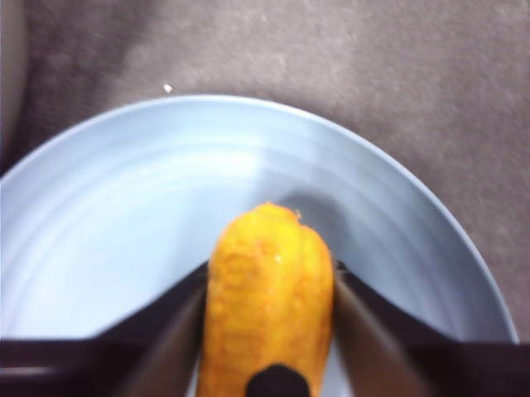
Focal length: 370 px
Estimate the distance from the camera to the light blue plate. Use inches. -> Close to 5.4 inches.
